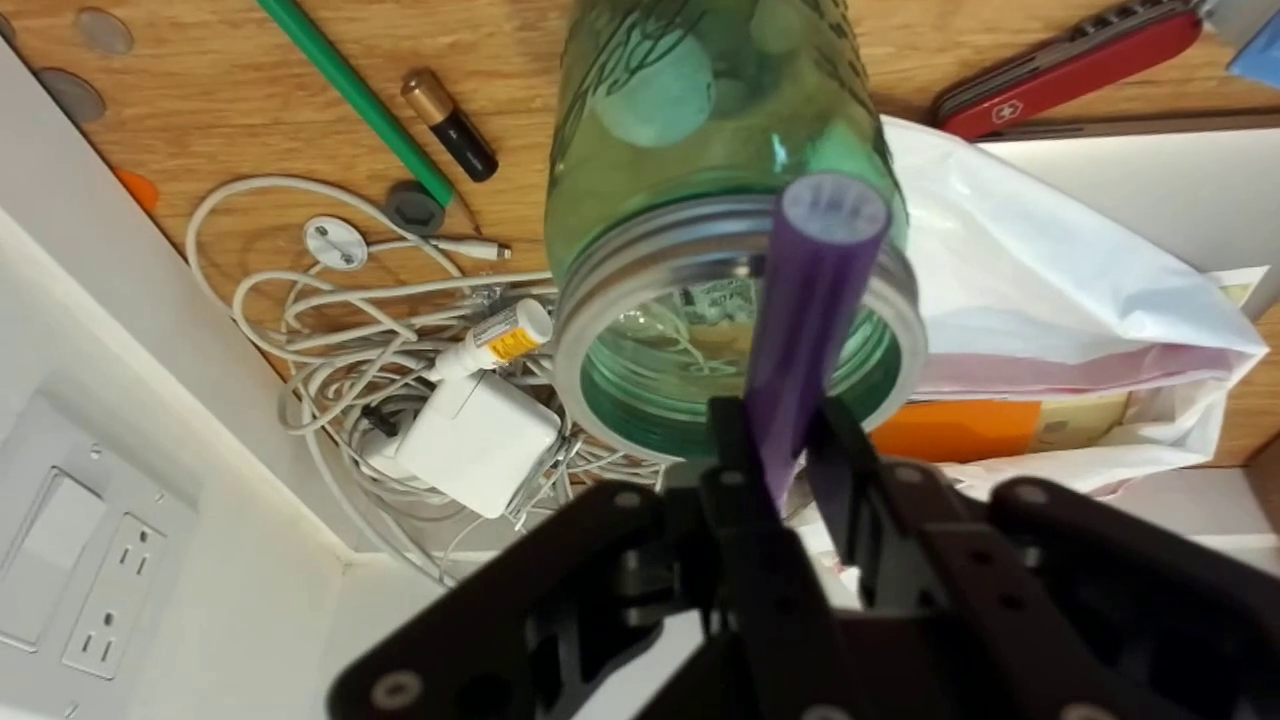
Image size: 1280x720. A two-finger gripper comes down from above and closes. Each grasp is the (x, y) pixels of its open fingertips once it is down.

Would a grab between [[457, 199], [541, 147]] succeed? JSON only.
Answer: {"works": false, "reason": "slips"}

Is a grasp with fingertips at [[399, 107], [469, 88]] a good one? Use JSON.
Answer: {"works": true}

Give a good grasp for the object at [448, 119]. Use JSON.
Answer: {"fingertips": [[420, 138], [488, 106]]}

